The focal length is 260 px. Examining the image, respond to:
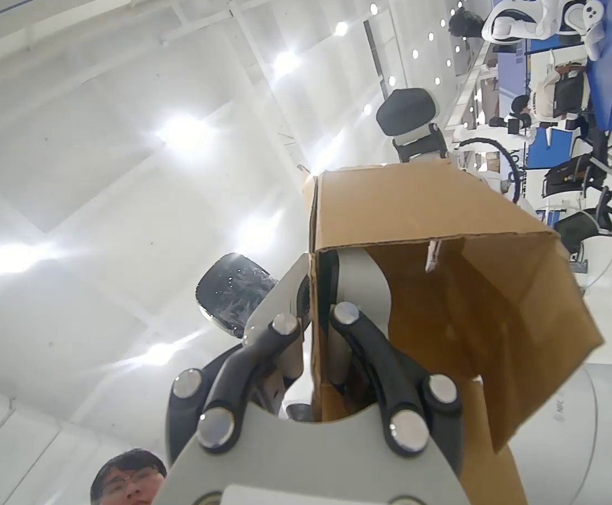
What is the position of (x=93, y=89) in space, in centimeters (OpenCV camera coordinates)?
(-229.0, -176.7, 265.5)

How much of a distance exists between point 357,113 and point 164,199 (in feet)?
11.72

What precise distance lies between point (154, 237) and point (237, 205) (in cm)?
115.9

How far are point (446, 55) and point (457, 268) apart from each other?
7822 millimetres

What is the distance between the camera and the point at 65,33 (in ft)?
7.88

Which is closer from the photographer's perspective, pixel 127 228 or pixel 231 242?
pixel 127 228

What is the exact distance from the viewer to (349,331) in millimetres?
81

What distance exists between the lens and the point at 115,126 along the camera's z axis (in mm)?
2827

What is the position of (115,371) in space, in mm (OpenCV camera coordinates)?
(-2450, 1537, 3308)

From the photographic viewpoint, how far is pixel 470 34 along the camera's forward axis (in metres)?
1.66

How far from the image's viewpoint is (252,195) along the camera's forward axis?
150.12 inches

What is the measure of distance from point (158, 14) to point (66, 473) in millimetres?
5717

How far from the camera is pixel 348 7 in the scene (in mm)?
4194

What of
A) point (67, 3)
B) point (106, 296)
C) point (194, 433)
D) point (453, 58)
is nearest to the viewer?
point (194, 433)

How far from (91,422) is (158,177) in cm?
335.4

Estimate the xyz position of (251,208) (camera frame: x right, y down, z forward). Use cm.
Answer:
(-73.9, -66.2, 383.5)

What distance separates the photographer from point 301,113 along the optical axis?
4058 mm

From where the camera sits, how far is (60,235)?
2730 mm

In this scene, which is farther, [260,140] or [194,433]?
[260,140]

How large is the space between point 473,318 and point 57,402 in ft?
15.22

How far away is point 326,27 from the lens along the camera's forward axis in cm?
405.8

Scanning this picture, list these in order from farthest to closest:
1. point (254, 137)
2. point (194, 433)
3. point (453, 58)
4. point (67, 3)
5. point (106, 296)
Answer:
1. point (453, 58)
2. point (254, 137)
3. point (106, 296)
4. point (67, 3)
5. point (194, 433)

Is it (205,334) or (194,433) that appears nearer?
(194,433)
